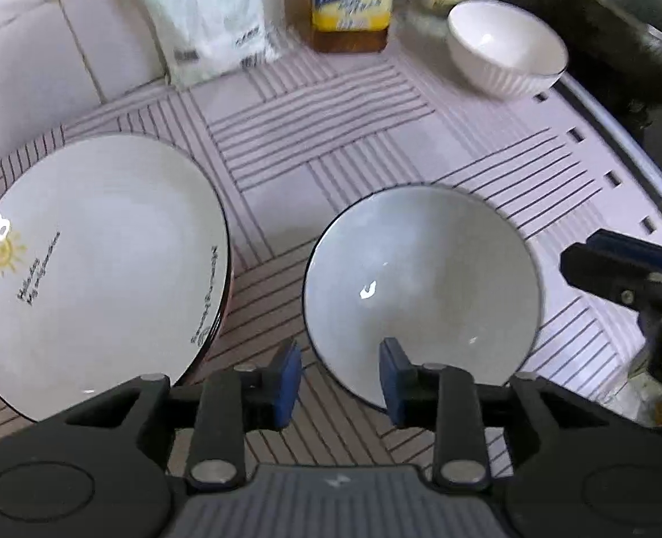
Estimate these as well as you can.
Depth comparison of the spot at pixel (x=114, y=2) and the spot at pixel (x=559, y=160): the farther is the spot at pixel (x=559, y=160).
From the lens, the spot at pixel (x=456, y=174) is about 324 mm away.
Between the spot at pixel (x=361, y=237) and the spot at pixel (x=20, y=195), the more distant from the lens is the spot at pixel (x=20, y=195).
